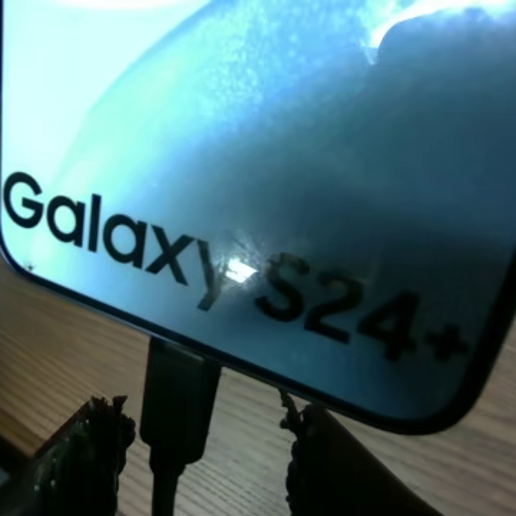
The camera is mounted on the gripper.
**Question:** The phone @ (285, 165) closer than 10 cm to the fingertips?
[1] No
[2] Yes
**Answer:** 2

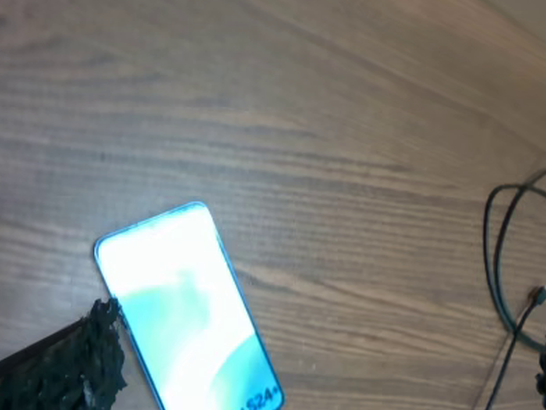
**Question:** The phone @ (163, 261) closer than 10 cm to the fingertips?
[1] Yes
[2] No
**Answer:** 2

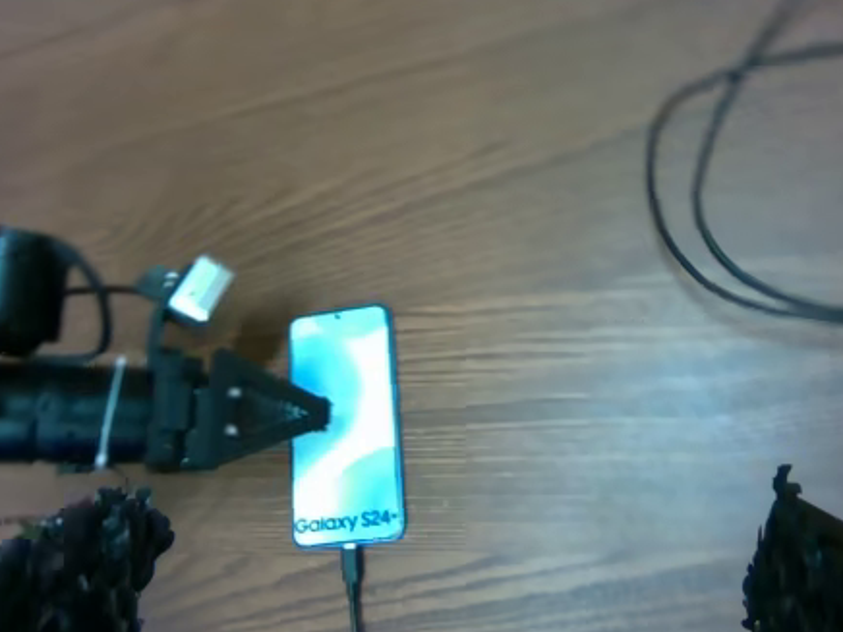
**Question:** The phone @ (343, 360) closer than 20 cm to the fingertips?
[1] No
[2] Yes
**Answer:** 1

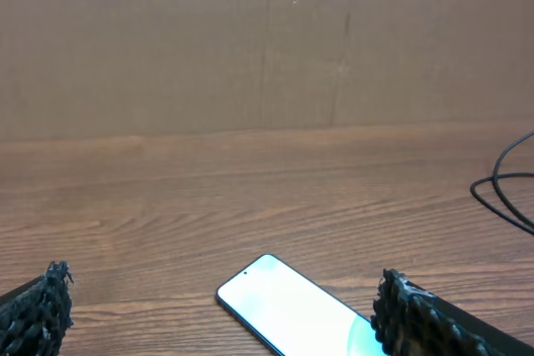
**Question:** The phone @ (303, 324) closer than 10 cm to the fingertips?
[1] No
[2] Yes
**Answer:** 1

